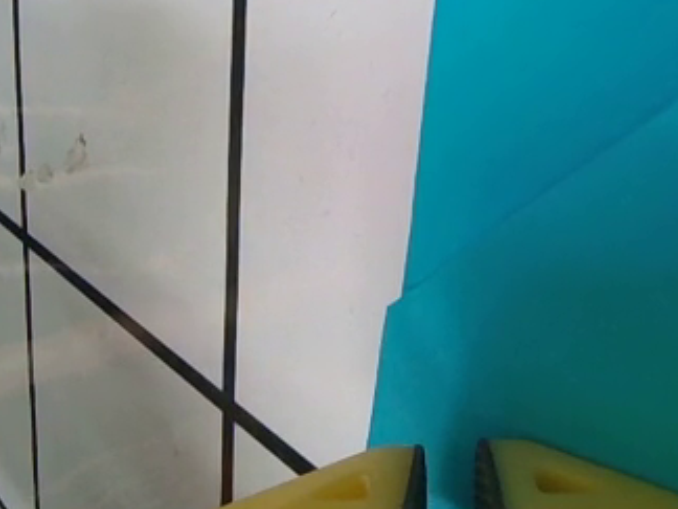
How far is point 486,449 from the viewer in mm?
88

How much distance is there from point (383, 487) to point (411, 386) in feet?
0.071

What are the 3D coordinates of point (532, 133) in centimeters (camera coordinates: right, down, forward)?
(1.9, -1.2, 8.0)

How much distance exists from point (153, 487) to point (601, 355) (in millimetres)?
130

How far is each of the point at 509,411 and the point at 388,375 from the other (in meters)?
0.021

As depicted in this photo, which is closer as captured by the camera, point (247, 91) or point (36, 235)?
point (247, 91)

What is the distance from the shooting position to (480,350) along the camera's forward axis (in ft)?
0.291

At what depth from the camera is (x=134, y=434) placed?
0.613ft

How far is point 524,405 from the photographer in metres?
0.085

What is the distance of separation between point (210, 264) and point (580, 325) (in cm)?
8.3

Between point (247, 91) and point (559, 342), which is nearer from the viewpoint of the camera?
point (559, 342)

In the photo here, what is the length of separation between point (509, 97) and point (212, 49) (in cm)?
6.7

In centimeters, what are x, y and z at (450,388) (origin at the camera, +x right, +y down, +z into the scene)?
(1.3, 1.5, 9.4)

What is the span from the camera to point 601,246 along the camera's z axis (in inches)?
2.90

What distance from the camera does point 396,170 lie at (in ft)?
0.343

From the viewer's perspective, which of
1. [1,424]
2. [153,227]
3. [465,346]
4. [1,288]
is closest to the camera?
[465,346]

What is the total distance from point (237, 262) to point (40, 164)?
0.088 metres

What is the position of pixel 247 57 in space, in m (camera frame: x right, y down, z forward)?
(-0.014, -0.030, 0.127)

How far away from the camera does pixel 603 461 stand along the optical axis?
7.8 centimetres

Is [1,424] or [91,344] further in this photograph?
[1,424]

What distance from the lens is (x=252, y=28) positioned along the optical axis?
125 millimetres

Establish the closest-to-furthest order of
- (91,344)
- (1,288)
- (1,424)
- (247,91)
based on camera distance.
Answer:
1. (247,91)
2. (91,344)
3. (1,288)
4. (1,424)

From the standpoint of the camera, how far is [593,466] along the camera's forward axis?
0.265 ft
